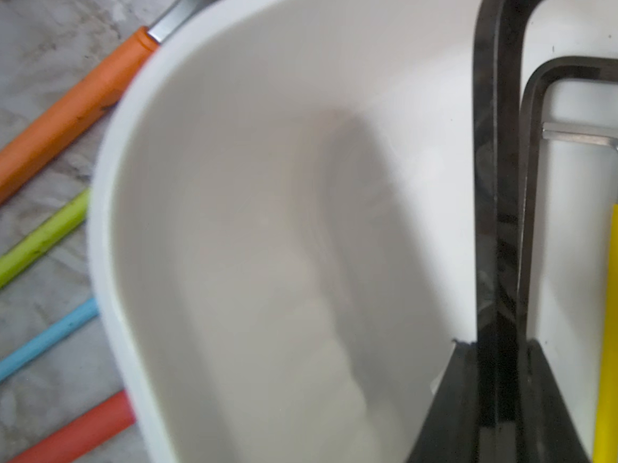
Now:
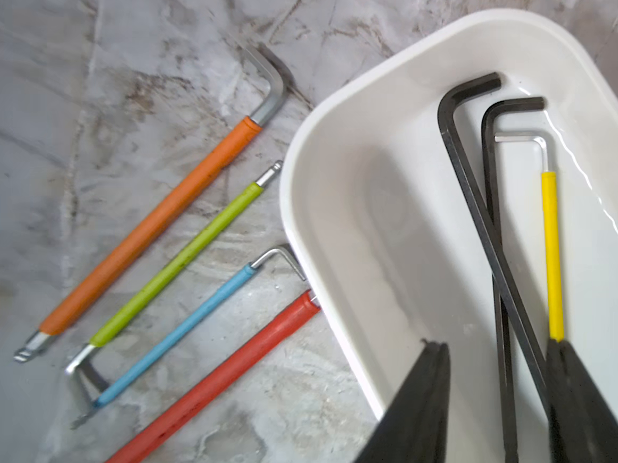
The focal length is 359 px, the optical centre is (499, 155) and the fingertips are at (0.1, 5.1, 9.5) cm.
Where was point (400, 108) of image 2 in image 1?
[400, 45]
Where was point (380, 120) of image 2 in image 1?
[358, 62]
